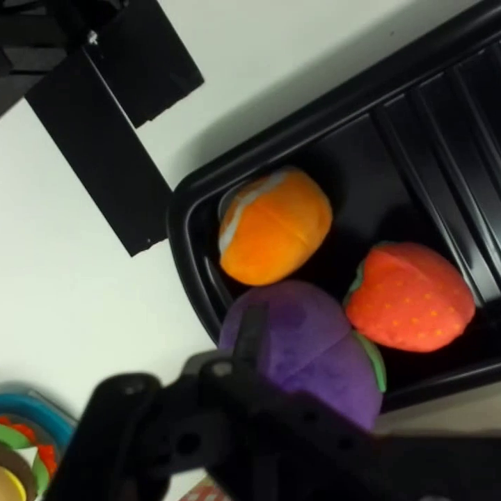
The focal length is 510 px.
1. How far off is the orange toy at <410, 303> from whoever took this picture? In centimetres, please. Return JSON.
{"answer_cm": 22.0}
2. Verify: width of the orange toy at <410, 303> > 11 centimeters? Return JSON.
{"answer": false}
